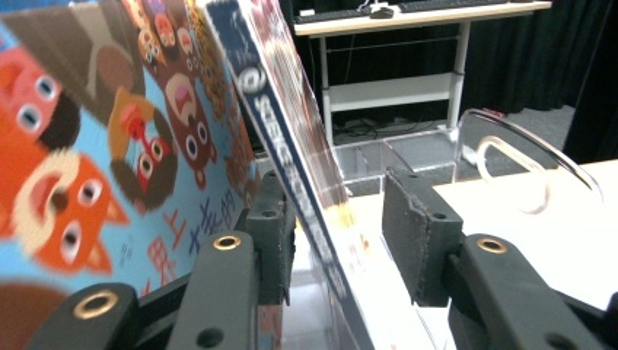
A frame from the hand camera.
In this photo, does the spot at pixel (200, 34) lie less than 0.08 metres from the point the shot was taken from? Answer in JSON.
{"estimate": false}

In this photo, does the spot at pixel (458, 47) lie less than 0.8 metres from the point the shot was taken from? Answer in JSON.
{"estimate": false}

In this photo, does the spot at pixel (338, 53) lie less than 0.78 metres from the point the shot was taken from? Answer in JSON.
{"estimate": false}

